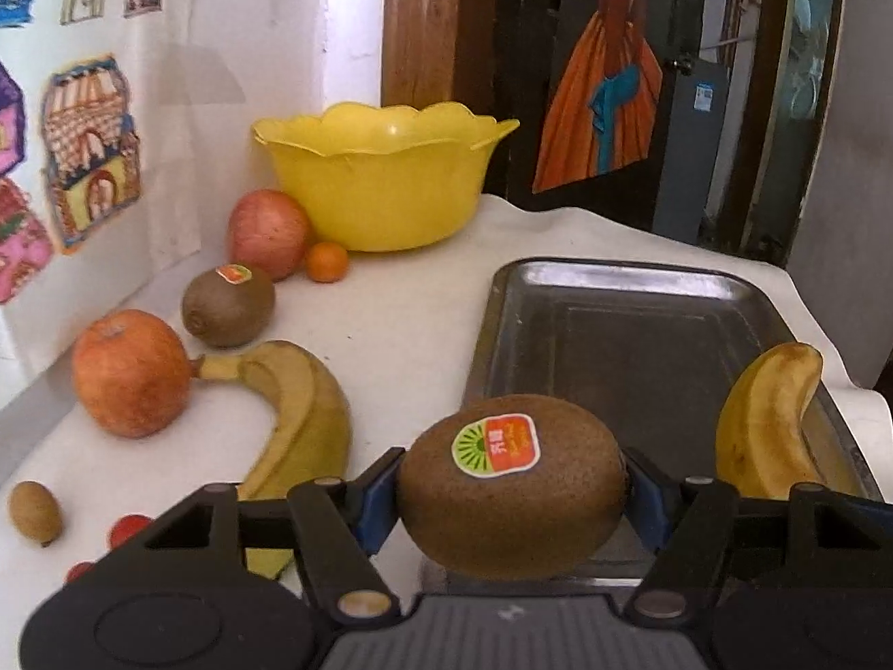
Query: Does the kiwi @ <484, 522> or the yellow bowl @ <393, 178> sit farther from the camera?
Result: The yellow bowl.
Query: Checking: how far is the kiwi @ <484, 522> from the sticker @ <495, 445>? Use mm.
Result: 18 millimetres.
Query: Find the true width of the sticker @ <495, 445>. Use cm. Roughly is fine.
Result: 2 centimetres.
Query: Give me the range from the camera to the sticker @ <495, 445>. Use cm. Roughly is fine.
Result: 12 centimetres.
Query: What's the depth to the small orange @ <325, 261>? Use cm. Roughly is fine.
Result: 34 centimetres.
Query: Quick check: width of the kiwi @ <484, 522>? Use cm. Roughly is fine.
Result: 6 centimetres.
